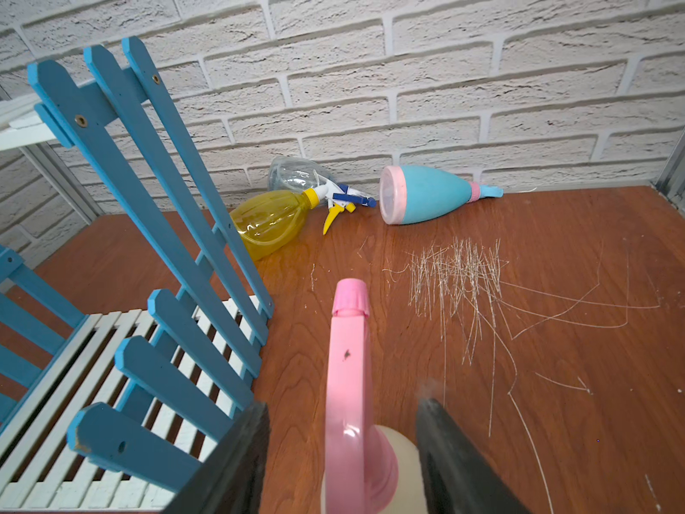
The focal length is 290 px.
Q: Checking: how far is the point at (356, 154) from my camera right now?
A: 531 millimeters
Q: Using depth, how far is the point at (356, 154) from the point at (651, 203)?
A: 461 millimeters
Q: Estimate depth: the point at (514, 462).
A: 244 millimeters
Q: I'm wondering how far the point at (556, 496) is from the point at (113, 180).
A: 381 millimeters
